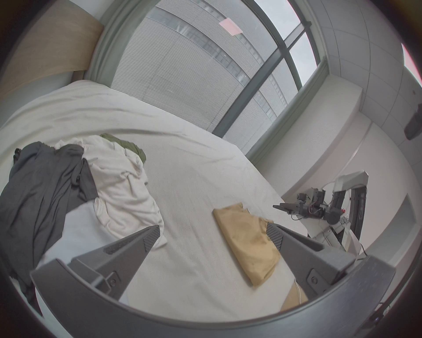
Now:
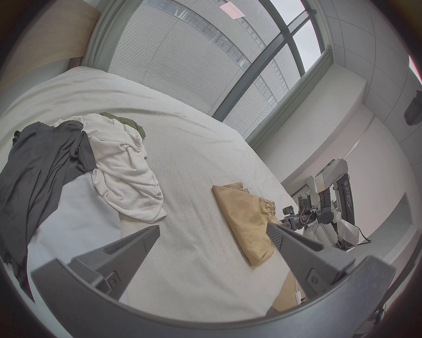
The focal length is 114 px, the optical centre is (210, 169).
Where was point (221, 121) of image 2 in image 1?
[222, 136]
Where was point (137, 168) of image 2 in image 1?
[138, 197]
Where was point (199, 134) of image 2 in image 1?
[199, 153]
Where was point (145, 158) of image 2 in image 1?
[145, 183]
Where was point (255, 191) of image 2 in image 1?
[255, 210]
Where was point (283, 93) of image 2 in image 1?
[281, 107]
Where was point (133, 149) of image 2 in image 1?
[133, 176]
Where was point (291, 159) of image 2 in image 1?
[292, 171]
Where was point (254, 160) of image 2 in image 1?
[255, 176]
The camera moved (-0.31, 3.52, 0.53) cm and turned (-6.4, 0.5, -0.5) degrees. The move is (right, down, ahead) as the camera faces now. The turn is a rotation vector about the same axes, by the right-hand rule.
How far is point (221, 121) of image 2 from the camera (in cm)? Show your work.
Match in image 1: (222, 136)
Lens distortion: small
With the camera's turn undone = (222, 136) rotated by (6.4, -0.5, 0.5) degrees = (222, 122)
Disparity in x = 222 − 221 = 1 px, too small to triangulate
Depth by eye ≈ 144.9 cm
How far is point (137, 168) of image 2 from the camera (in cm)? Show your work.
Match in image 1: (138, 197)
Lens distortion: too large to triangulate
Depth by eye ≈ 21.1 cm
